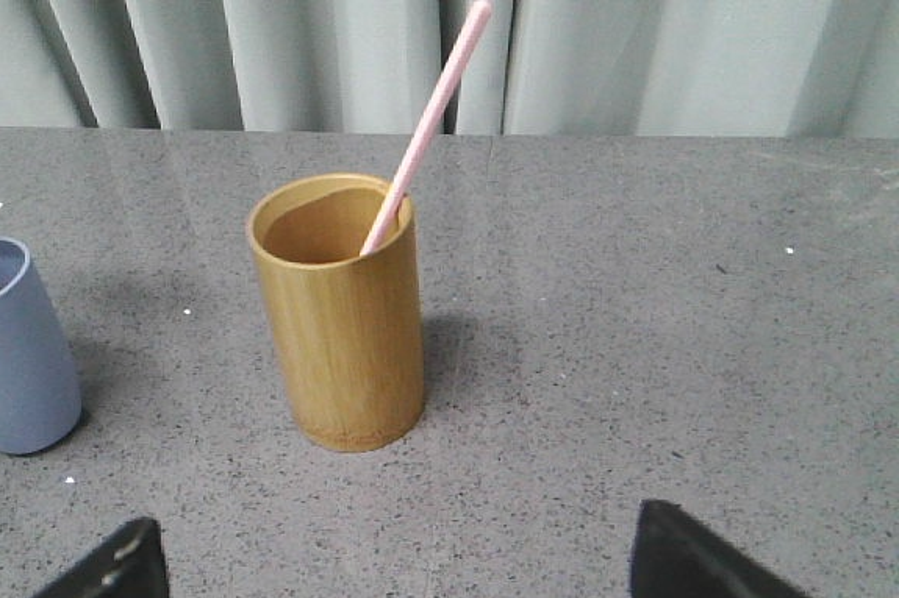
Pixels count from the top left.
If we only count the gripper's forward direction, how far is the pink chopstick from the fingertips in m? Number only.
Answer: 0.267
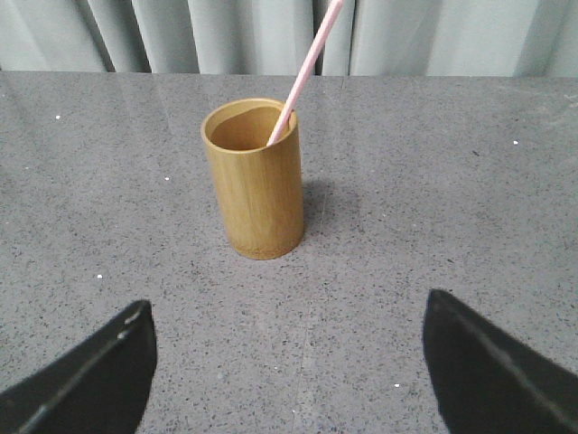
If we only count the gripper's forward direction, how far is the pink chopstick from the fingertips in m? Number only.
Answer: 0.267
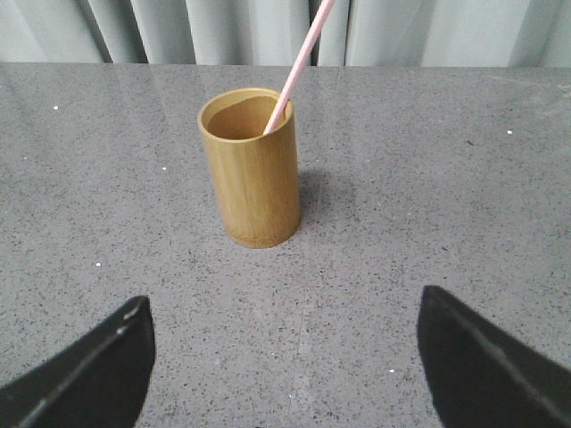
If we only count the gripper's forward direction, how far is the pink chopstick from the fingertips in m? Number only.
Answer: 0.271
